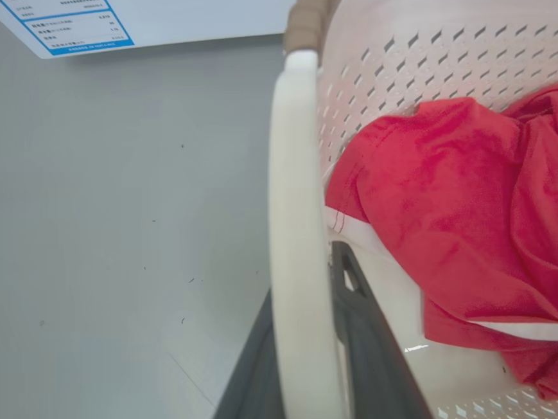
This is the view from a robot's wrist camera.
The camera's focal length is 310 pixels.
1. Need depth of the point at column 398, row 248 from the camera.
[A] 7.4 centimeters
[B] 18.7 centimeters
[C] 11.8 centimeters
B
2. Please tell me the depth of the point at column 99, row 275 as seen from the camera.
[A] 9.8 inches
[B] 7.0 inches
A
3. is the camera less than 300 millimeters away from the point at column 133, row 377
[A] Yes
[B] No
A
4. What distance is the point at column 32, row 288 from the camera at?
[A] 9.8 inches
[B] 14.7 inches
A
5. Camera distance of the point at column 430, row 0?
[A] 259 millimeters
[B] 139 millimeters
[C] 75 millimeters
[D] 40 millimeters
B
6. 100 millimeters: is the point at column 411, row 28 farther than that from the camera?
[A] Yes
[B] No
A
